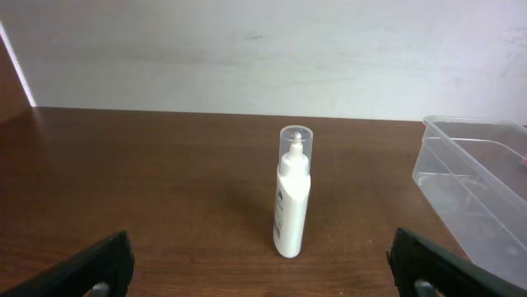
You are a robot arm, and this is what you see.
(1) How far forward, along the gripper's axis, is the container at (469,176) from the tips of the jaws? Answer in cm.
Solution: 18 centimetres.
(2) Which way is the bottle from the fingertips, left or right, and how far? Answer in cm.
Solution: 3 centimetres to the right.
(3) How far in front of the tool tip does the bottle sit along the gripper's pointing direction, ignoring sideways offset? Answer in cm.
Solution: 14 centimetres.
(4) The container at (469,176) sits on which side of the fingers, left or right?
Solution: Right.
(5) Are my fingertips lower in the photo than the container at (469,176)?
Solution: Yes.
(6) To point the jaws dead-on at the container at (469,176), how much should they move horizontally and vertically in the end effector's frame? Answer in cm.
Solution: 22 centimetres to the right and 8 centimetres down.
